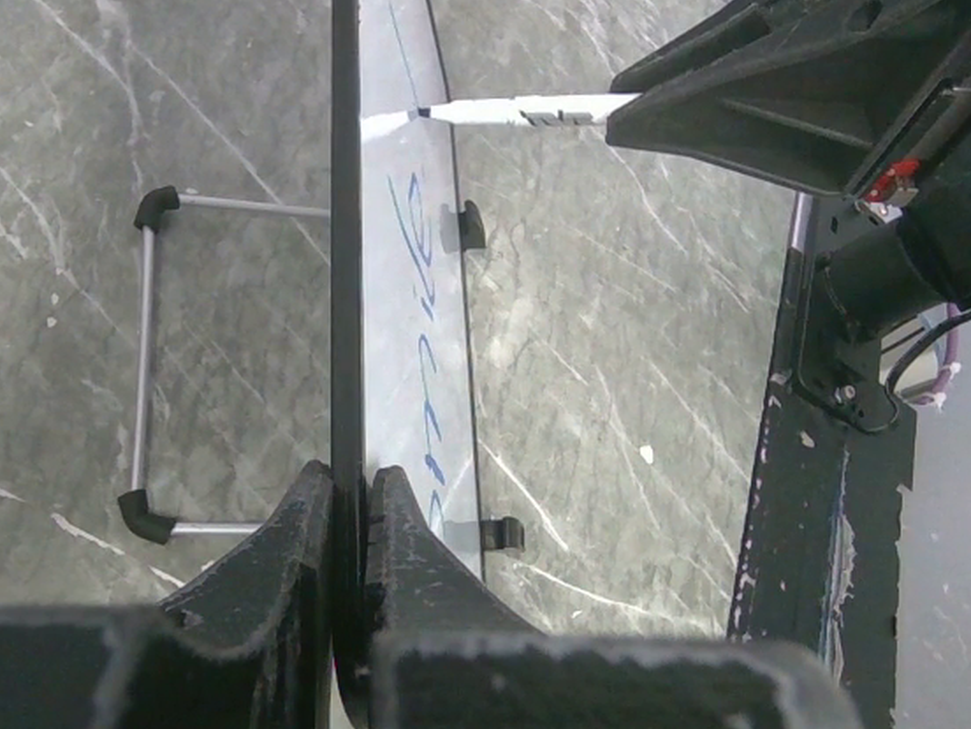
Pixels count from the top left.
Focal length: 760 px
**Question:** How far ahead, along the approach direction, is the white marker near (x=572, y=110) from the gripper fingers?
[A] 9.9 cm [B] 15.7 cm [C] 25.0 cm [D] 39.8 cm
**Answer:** B

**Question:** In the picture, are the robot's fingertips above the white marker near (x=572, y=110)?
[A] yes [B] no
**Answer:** B

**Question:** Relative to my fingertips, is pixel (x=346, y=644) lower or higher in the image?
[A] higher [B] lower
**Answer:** B

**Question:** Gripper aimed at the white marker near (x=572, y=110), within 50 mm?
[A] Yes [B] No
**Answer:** B

